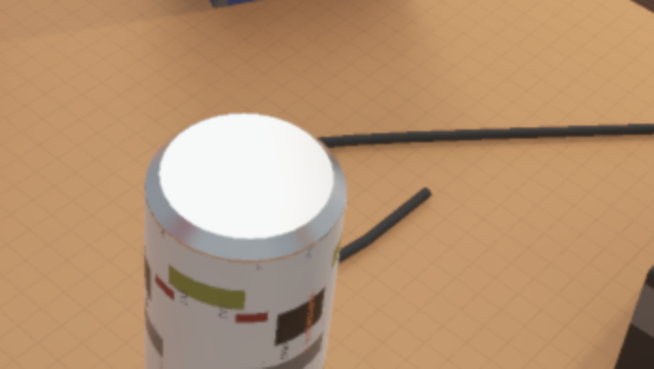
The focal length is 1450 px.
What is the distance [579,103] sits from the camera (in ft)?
2.01

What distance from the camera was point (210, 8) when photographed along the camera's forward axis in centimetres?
63.7

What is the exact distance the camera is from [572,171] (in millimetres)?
584

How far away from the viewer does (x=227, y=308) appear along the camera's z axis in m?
0.38
